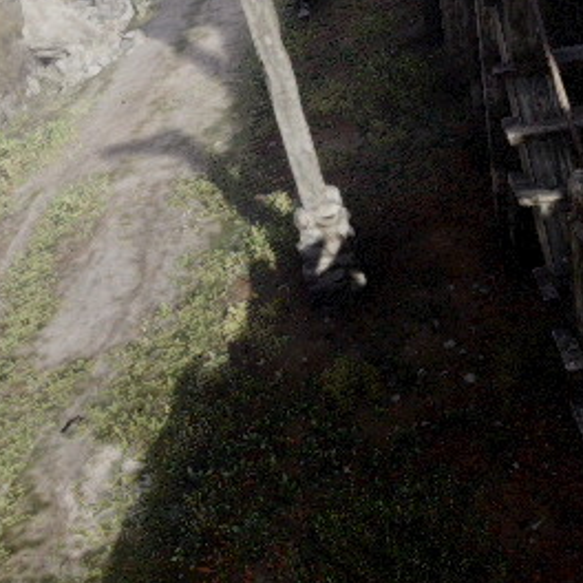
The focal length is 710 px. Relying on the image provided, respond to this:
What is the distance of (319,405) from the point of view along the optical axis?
7652 mm

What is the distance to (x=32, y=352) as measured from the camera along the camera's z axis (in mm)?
9652

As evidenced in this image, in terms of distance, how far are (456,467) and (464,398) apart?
0.73 m

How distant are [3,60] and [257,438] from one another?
13019 millimetres

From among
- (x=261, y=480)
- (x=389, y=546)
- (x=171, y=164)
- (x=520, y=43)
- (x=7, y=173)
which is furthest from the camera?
(x=7, y=173)

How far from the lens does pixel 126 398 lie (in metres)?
8.49

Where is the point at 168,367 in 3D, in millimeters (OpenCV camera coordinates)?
(-1368, 780, 8710)

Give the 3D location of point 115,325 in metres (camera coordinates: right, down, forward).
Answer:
(-2.17, 0.33, 9.48)

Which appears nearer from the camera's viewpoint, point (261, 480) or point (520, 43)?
point (520, 43)

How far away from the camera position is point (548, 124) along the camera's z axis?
498 cm

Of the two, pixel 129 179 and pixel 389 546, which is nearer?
pixel 389 546

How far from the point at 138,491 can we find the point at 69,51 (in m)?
14.0

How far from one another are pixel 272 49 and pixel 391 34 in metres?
8.44

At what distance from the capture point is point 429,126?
11.2 metres

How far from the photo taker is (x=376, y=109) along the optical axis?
486 inches

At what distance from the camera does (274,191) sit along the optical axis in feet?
36.5

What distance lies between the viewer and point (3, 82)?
16462 mm

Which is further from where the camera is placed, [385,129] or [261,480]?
[385,129]

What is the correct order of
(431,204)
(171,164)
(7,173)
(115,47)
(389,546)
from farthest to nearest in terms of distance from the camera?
(115,47) → (7,173) → (171,164) → (431,204) → (389,546)

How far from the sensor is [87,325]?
968 cm

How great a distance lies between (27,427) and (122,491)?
172cm

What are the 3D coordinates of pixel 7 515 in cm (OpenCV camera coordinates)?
(-267, 203, 773)

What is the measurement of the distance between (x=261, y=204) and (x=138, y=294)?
221cm
